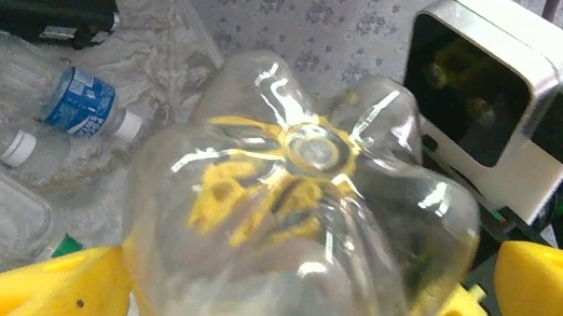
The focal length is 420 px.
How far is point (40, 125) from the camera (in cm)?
43.2
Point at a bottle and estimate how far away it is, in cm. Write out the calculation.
Location: (39, 84)
Edge pixels: (43, 120), (71, 64)
Size in the image = √((71 - 43)² + (120 - 64)²) = 63 px
Real size ≈ 6.1 cm
Depth = focal length · real size / size in the image = 420 · 6.1 / 63 = 40.7 cm
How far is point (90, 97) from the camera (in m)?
0.418
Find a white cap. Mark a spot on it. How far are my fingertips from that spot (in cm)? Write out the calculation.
Where the fingertips would meet: pixel (311, 268), depth ≈ 9.3 cm
White cap: pixel (17, 152), depth ≈ 37.9 cm
Ahead = object depth - fingertip depth = 37.9 - 9.3 = 28.6 cm
Right of the fingertips ≈ -26.1 cm
Down from the fingertips ≈ 0.4 cm
Total distance = √(ahead² + right² + down²) = √(28.6² + (-26.1)² + 0.4²) = 38.7 cm
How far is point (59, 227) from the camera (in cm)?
39.8
